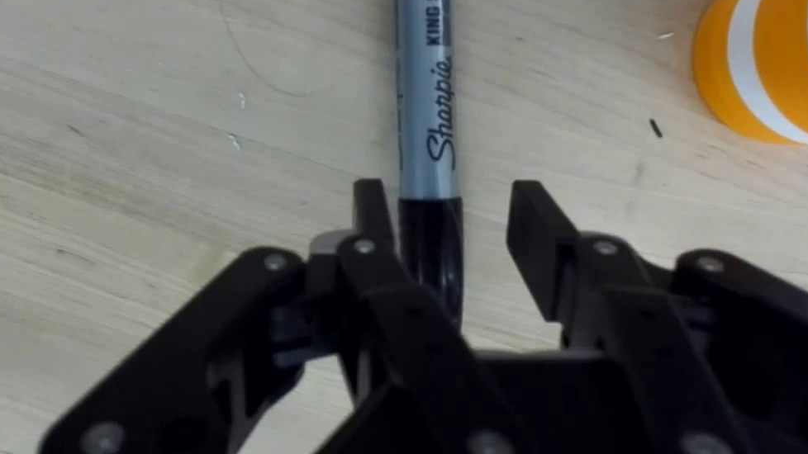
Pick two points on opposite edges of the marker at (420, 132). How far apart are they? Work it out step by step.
Real span: about 1.9 cm
Edge pixels: (399, 133), (454, 131)
Span in the image = sqrt((454 - 399)^2 + (133 - 131)^2) = 55 px
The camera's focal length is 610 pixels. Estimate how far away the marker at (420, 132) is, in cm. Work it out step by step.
Distance from the camera = focal length * real span / span in the image = 610 * 1.9 / 55 = 21.1 cm
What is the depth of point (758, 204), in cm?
22.8
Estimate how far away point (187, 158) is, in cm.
23.0
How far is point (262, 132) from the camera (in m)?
0.23
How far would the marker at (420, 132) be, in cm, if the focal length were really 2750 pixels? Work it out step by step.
Distance from the camera = focal length * real span / span in the image = 2750 * 1.9 / 55 = 95.0 cm
